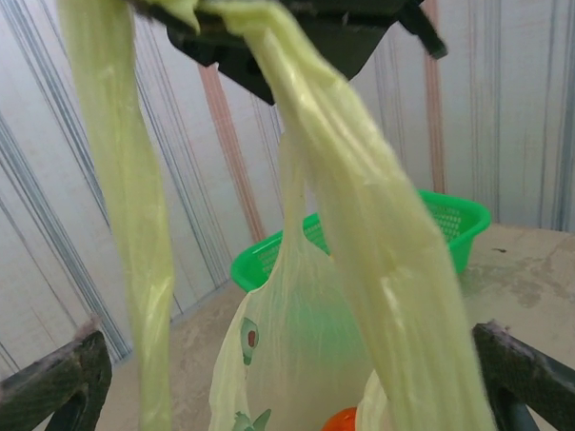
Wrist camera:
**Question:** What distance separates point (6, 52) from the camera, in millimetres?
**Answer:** Approximately 475 millimetres.

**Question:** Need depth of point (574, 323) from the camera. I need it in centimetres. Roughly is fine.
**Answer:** About 47 centimetres.

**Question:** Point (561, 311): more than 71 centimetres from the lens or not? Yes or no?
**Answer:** no

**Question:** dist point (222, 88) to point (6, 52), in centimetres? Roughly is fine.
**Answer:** Around 34 centimetres, point to point.

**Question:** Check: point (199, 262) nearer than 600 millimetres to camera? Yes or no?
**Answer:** no

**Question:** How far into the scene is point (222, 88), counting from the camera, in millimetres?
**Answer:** 716 millimetres or so.

